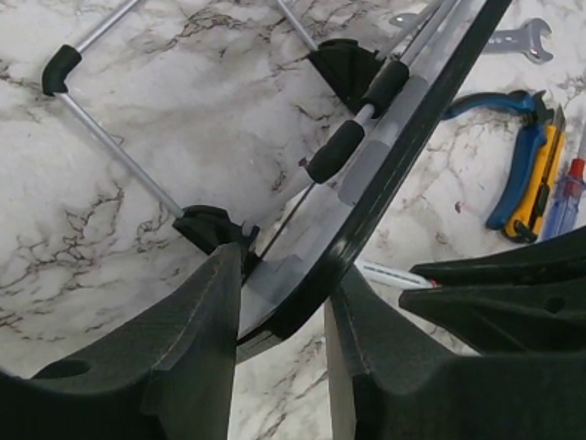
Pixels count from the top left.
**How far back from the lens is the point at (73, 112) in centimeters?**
28.7 cm

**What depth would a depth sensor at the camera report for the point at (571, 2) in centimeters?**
59.3 cm

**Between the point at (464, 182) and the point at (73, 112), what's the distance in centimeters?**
30.5 cm

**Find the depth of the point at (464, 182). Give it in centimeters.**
46.4 cm

